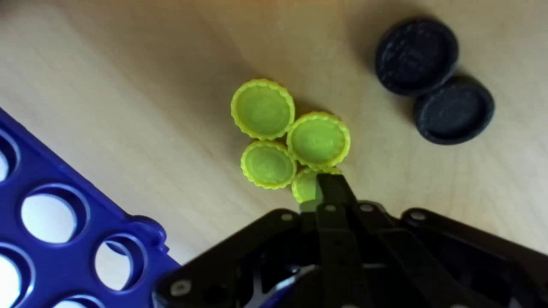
### What's the range from the camera to pixel (534,40), in inches? No need to be exact.
5 inches

### Please identify which of pixel (420,108) and the smooth tabletop at pixel (128,106) is nearest the camera.
Pixel (420,108)

### Estimate depth: the blue grid at pixel (103,218). (in inches) No need to be exact.
6 inches

### how far away is pixel (349,91) from the camera in this shot
(in inches) No need to be exact.
6 inches

### Is pixel (150,136) or pixel (145,243) the nearer one?
Pixel (145,243)

### How much distance lies between pixel (349,91) and the blue grid at pixel (103,218), point to point, in inches? No need to be exact.
5 inches

### Taking depth into account, what's the distance between the smooth tabletop at pixel (128,106) and pixel (526,167), in inches? No need to be exact.
8 inches

